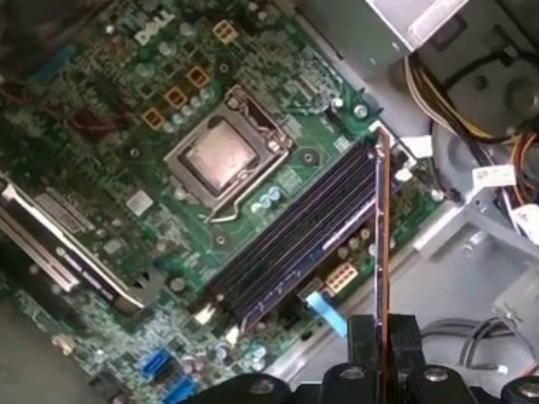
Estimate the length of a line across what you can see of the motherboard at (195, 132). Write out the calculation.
Physical size ~ 24.2 cm
Edges: (16, 299), (304, 33)
Size in the image = sqrt((304 - 16)**2 + (299 - 33)**2) = 392 px
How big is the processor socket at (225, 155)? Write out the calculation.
Physical size ~ 6.7 cm
Edges: (189, 192), (267, 114)
Size in the image = sqrt((267 - 189)**2 + (192 - 114)**2) = 110 px
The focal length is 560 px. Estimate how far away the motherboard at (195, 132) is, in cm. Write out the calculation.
Depth = focal length * physical size / size in the image = 560 * 24.2 / 392 = 34.6 cm
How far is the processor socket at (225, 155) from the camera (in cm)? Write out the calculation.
Depth = focal length * physical size / size in the image = 560 * 6.7 / 110 = 34.1 cm
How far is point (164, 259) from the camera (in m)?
0.35
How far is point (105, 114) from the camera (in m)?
0.34
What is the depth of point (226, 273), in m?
0.35
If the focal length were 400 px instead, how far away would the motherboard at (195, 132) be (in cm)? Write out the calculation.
Depth = focal length * physical size / size in the image = 400 * 24.2 / 392 = 24.7 cm
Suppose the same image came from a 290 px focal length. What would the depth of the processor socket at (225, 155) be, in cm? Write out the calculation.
Depth = focal length * physical size / size in the image = 290 * 6.7 / 110 = 17.7 cm
